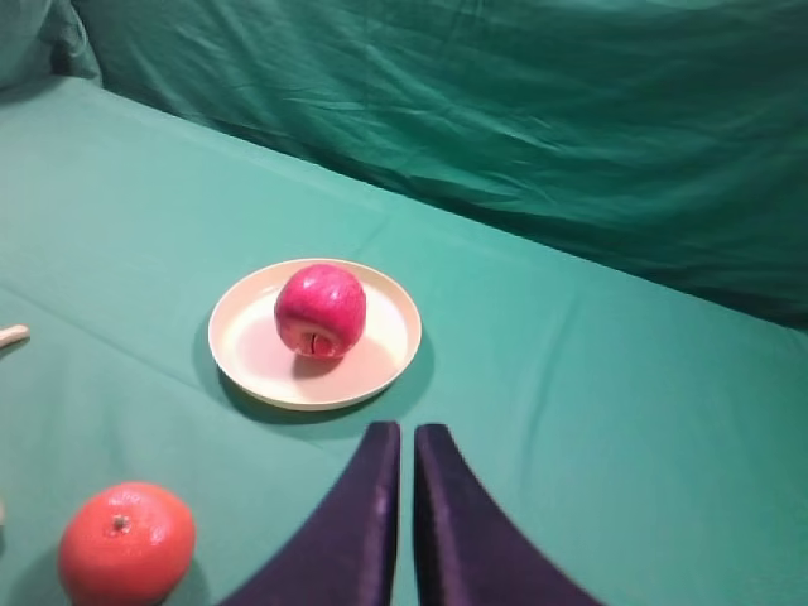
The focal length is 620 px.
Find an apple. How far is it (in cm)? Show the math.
Location: (321, 306)
Edge pixels: (320, 263), (320, 357)
Apparent size = 357 - 263 = 94 px
Real size ≈ 7.9 cm
Distance from the camera = focal length × real size / apparent size = 620 × 7.9 / 94 = 52.1 cm
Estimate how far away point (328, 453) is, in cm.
47.4
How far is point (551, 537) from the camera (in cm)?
43.7
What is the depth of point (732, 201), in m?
0.620
